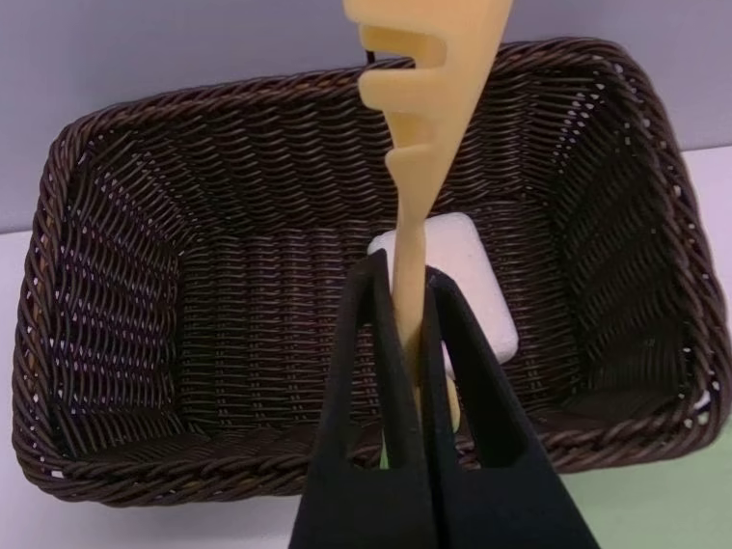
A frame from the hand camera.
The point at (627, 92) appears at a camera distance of 29.3 centimeters.
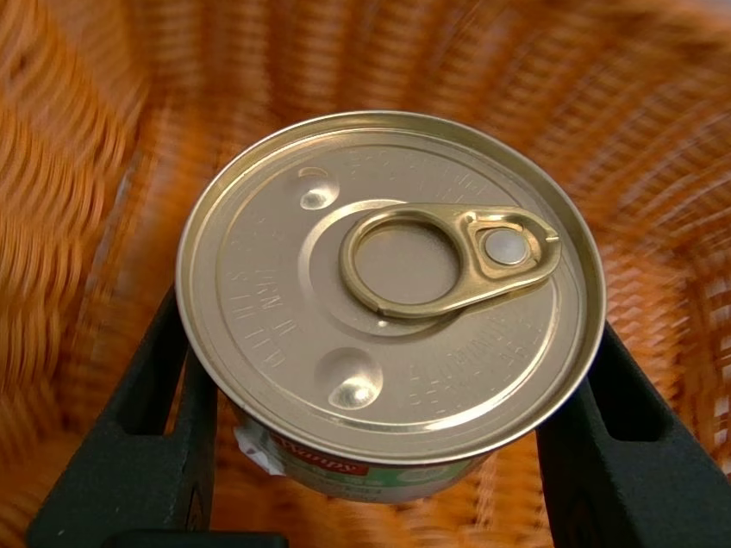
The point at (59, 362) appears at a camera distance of 16.8 centimeters.
